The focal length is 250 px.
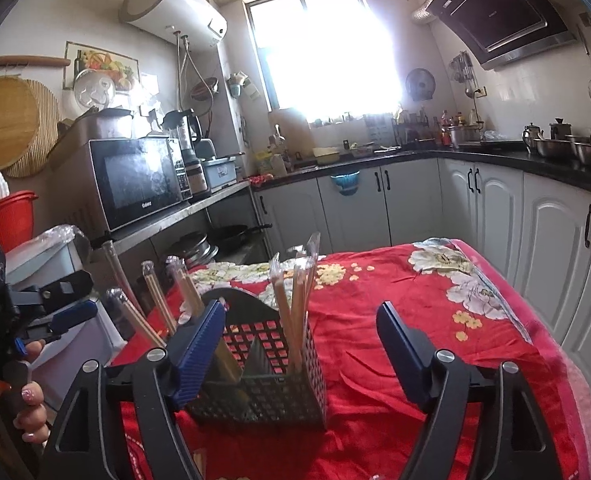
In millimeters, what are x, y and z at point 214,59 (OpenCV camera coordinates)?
(-653, -1443, 1523)

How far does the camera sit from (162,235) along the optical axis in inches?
46.89

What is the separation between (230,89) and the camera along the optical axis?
168.1 cm

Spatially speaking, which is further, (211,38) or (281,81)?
(281,81)

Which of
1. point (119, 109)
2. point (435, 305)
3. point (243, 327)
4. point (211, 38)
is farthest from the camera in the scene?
point (211, 38)

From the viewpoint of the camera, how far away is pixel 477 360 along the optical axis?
0.21 m

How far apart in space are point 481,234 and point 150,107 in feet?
6.58

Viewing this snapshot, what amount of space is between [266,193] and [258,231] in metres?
0.25

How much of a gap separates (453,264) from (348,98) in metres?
1.91

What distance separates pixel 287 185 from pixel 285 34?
1.60 m

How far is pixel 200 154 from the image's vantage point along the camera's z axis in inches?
51.75

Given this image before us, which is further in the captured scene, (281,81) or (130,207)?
(281,81)

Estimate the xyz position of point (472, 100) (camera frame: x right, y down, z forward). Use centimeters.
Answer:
(137.8, -110.4, 134.3)

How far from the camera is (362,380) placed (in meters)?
0.26

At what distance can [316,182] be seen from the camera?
5.034ft

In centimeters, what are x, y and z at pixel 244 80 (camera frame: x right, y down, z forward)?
(-43.3, -132.6, 173.5)

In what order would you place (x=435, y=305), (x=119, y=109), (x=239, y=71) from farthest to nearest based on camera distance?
1. (x=239, y=71)
2. (x=119, y=109)
3. (x=435, y=305)

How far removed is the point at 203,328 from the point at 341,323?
12.69 inches

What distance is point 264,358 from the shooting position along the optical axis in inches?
10.04

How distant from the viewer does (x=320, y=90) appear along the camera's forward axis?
189.0 centimetres

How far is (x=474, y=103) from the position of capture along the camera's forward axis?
1.34 m

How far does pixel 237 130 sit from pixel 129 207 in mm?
1416

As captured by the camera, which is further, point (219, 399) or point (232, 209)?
point (232, 209)
